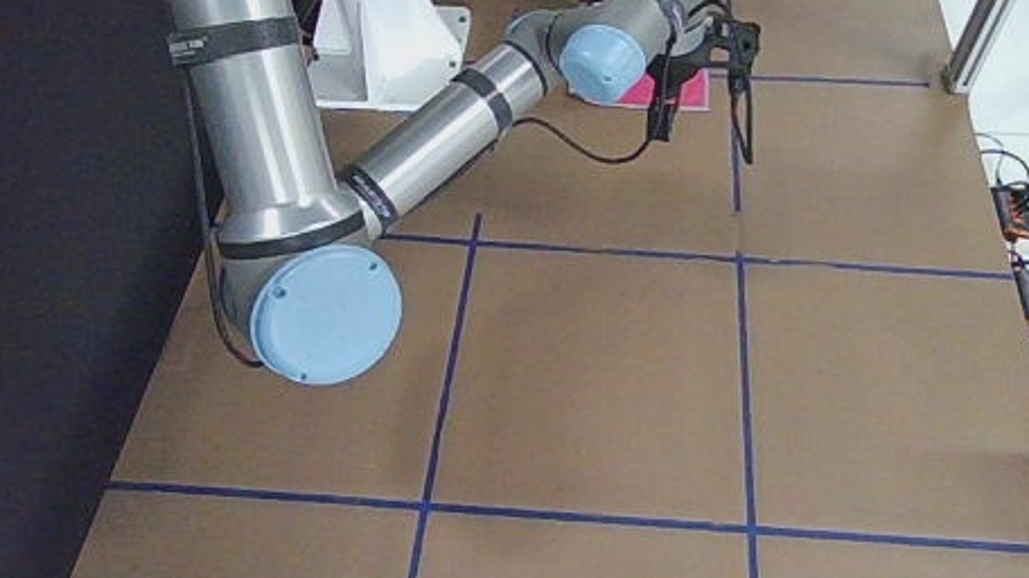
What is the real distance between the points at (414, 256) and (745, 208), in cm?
51.4
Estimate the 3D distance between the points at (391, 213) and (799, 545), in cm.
61.7
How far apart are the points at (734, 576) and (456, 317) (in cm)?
50.6
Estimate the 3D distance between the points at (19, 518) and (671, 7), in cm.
97.6
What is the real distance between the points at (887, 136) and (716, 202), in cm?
33.3
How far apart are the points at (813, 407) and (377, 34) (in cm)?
88.8
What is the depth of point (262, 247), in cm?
62.9
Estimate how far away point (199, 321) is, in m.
1.151
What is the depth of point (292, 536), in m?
1.003
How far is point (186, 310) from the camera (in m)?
1.174
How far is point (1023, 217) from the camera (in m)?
1.371
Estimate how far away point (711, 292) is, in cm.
120.6
